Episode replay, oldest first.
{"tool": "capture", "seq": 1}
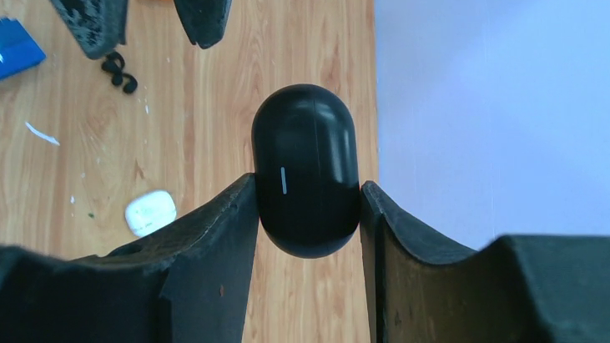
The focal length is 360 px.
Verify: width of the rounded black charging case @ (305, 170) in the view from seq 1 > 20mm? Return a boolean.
true

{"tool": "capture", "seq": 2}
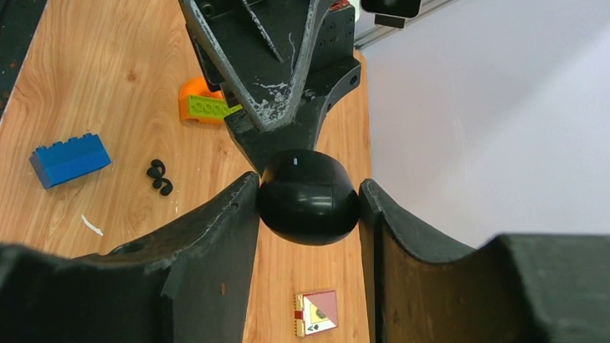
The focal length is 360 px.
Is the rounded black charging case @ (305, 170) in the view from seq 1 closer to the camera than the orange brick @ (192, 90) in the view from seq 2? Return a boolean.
true

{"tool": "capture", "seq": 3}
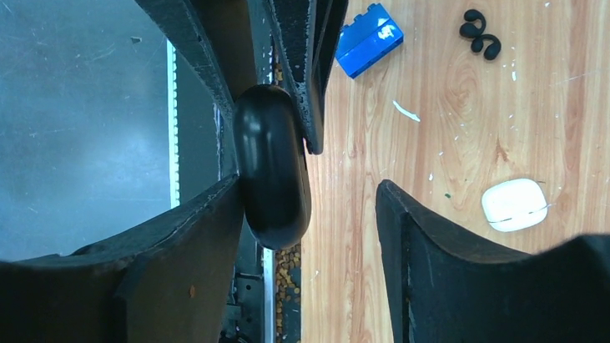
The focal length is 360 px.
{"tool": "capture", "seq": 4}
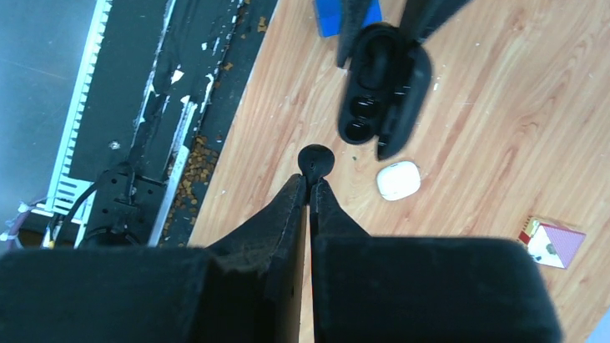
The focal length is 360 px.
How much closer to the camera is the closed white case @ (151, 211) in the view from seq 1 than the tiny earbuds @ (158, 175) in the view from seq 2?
84mm

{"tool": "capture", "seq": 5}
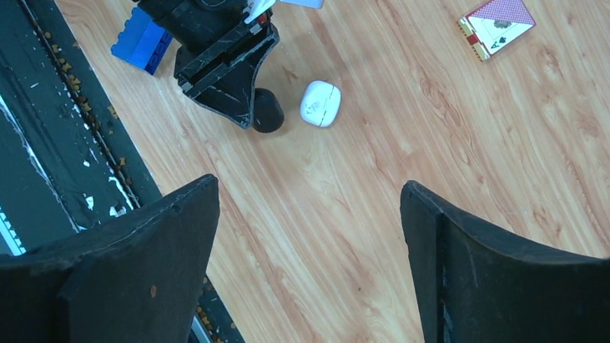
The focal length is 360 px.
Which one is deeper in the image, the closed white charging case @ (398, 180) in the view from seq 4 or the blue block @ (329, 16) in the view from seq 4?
the closed white charging case

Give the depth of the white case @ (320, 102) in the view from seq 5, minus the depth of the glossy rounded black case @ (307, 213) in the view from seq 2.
309mm

